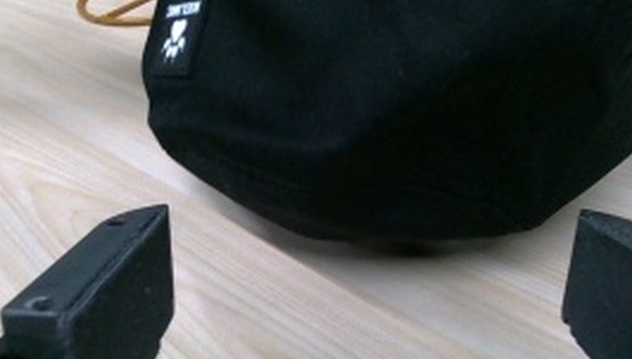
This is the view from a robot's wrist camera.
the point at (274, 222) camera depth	190 mm
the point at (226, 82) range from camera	164 mm
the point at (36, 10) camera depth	452 mm
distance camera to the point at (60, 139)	282 mm
